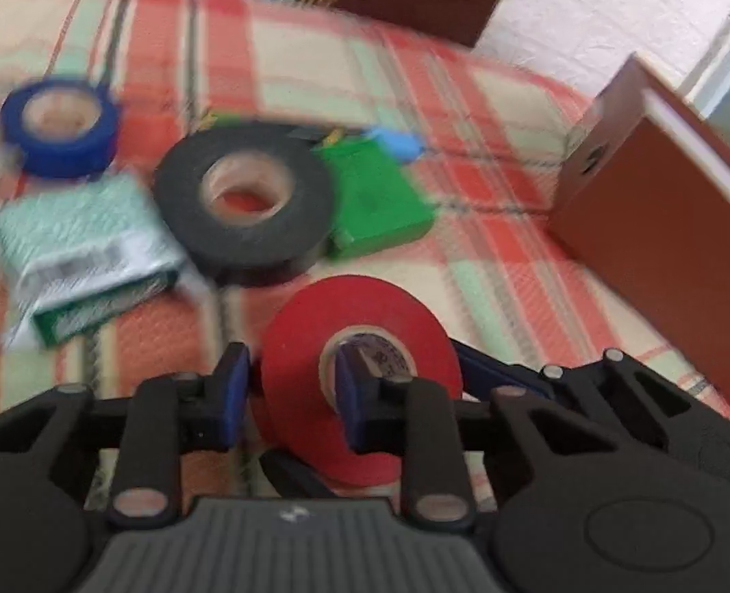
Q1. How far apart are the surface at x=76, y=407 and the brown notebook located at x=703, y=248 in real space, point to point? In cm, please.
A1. 33.1 centimetres

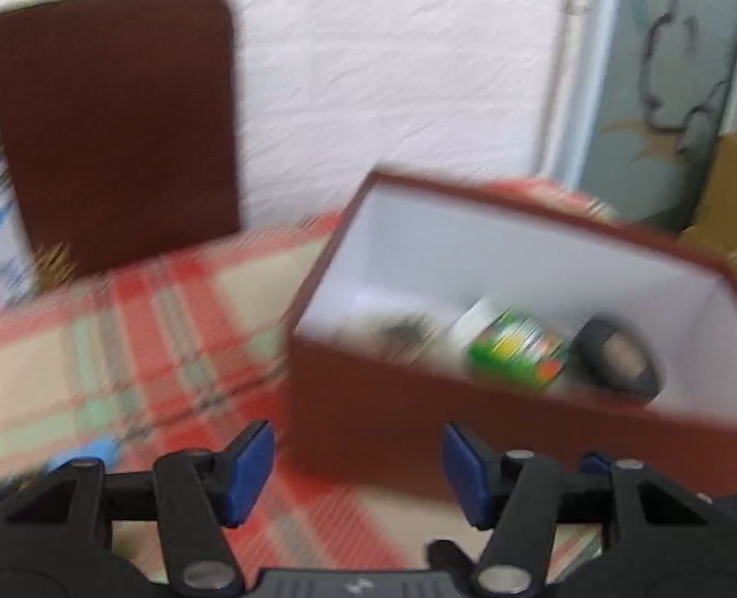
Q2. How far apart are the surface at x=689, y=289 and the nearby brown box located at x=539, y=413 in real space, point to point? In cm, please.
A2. 23.7 centimetres

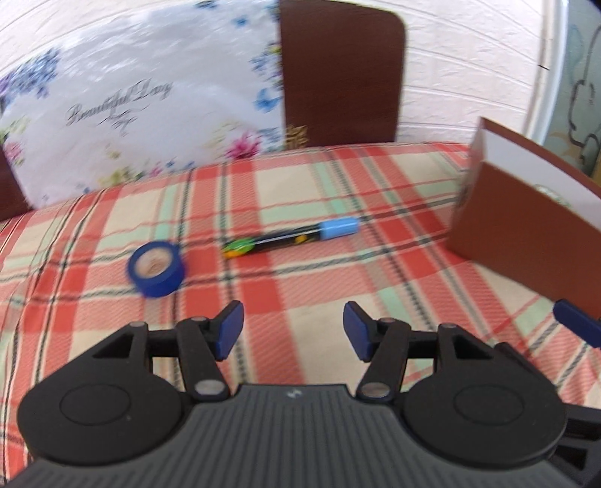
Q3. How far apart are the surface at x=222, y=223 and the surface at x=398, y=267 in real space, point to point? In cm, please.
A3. 18.5 centimetres

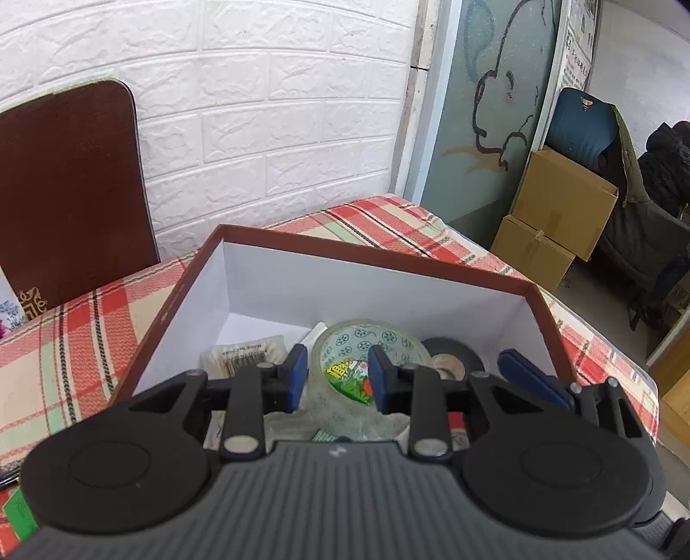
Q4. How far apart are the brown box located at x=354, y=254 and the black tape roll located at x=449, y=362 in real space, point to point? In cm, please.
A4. 13.9 centimetres

